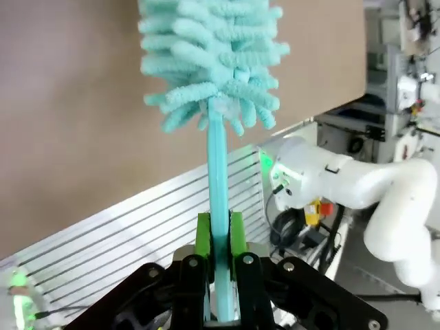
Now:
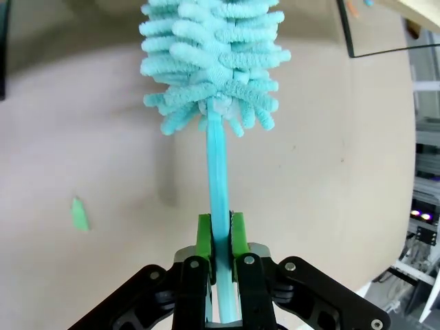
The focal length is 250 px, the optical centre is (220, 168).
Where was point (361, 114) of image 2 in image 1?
out of view
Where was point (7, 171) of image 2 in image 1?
out of view
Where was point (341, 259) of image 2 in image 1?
[324, 60]
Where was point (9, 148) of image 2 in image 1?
out of view
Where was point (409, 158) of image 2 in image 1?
[359, 10]
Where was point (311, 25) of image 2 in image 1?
out of view
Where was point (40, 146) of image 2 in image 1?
out of view
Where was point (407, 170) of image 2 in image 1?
[359, 18]
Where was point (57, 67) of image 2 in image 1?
out of view
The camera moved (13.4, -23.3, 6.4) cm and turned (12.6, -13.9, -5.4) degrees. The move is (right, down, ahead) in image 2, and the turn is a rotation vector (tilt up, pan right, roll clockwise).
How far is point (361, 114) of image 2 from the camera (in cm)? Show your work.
Match in image 1: out of view, so can't triangulate
Estimated depth ≈ 29.6 cm
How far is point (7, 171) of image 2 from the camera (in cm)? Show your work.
Match in image 1: out of view, so can't triangulate
Estimated depth ≈ 16.5 cm
